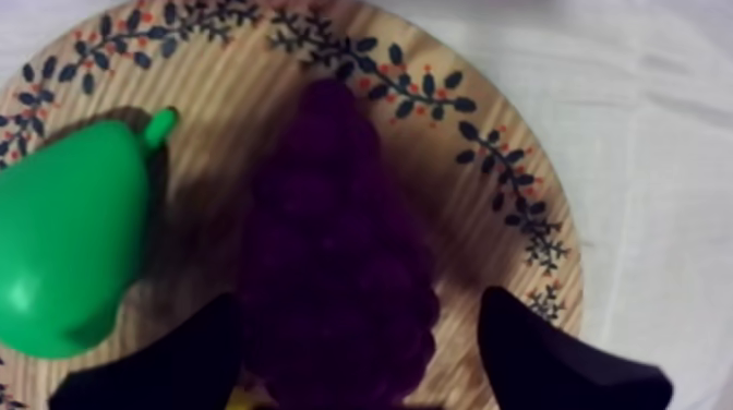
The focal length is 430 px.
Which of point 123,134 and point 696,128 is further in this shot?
point 696,128

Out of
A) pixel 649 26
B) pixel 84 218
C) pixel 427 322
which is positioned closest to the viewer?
pixel 84 218

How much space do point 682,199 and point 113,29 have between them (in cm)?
26.9

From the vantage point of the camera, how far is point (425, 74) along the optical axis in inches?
5.50

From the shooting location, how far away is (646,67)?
16.1cm

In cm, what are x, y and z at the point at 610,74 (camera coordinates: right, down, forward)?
(10.1, -5.7, 15.9)

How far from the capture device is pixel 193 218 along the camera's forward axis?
142 millimetres

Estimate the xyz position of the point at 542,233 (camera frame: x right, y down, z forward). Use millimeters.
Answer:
(67, 11, 165)

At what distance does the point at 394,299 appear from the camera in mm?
117

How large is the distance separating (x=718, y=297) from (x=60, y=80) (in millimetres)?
377

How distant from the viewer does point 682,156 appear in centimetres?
17.9

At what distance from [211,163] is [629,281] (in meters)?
0.20

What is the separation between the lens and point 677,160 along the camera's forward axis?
17.9 centimetres

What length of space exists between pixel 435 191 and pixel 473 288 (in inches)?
1.79

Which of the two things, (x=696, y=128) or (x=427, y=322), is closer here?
(x=427, y=322)

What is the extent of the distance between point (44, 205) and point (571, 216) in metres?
0.19

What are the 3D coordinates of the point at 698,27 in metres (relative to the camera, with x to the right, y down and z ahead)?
(0.169, -0.094, 0.162)

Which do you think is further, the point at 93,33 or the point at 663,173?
the point at 663,173

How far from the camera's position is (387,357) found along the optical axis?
0.392 feet

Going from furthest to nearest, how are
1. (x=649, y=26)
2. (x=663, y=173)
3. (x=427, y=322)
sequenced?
1. (x=663, y=173)
2. (x=649, y=26)
3. (x=427, y=322)

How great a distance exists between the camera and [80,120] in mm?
120

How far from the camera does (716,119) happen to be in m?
0.18

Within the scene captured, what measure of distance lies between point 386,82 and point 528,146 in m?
0.06
